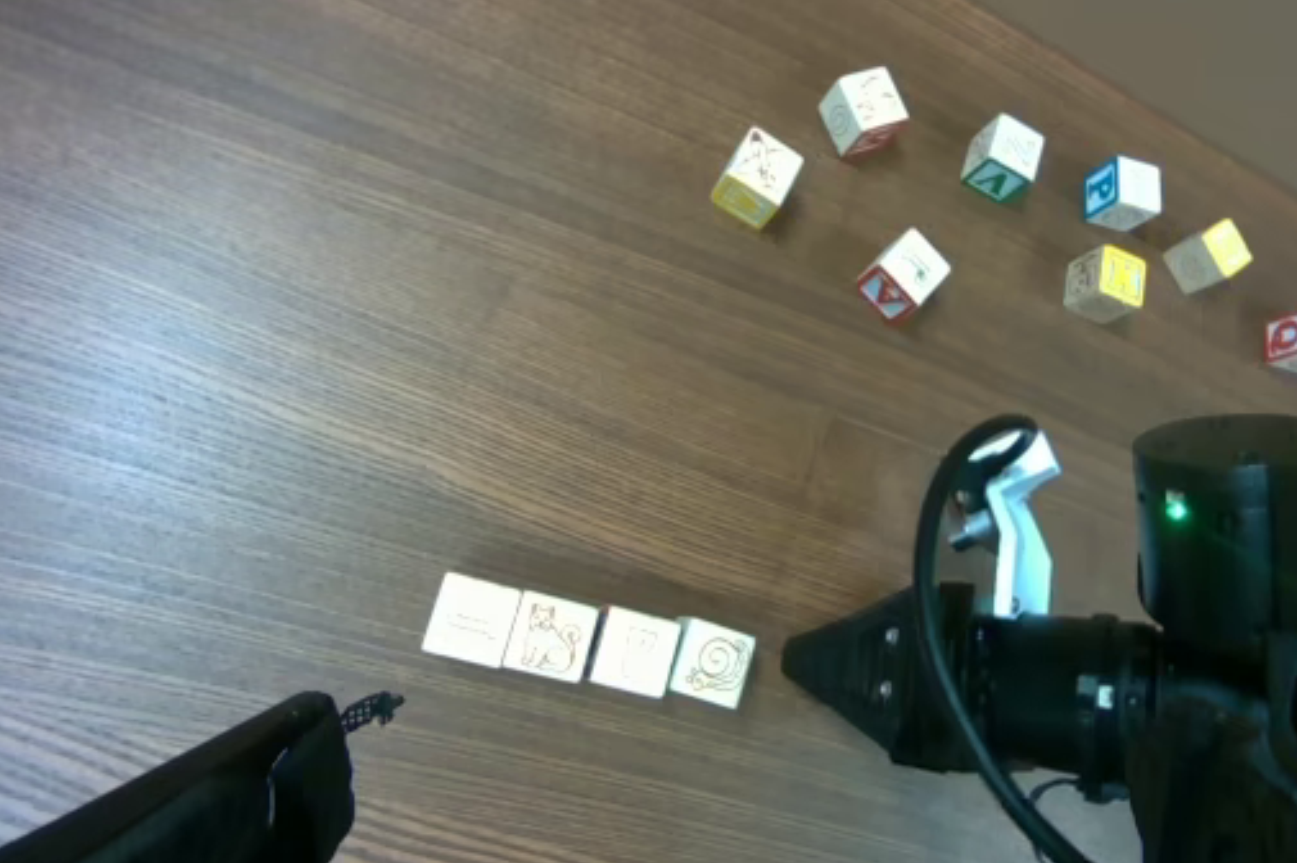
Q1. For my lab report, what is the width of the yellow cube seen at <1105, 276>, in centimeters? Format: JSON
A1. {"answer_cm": 4.0}

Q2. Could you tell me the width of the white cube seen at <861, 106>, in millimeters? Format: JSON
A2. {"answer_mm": 37}

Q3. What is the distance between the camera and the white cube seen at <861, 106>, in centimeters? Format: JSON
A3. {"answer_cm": 41.8}

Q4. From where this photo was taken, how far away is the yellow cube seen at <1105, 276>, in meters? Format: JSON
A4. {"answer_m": 0.452}

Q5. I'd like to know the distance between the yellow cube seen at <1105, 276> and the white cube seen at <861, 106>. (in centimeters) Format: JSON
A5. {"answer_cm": 16.2}

